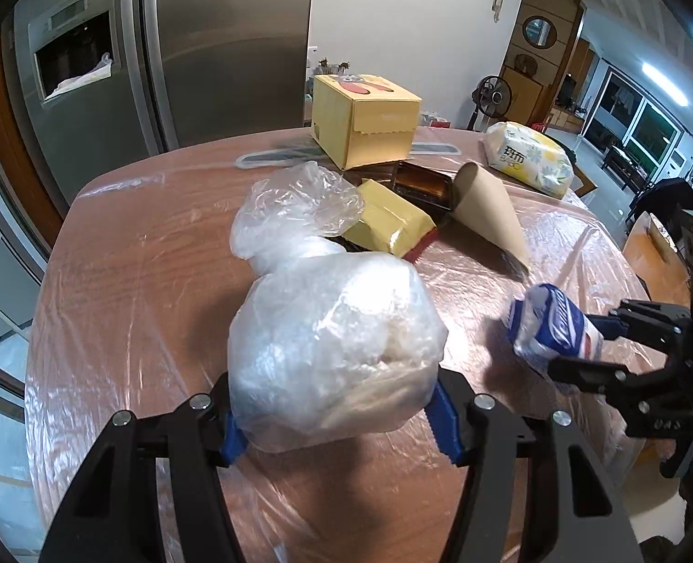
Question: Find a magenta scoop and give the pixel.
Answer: not visible

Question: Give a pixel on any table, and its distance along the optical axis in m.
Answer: 137,279, 0.16 meters

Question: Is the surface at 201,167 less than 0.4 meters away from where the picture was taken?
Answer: yes

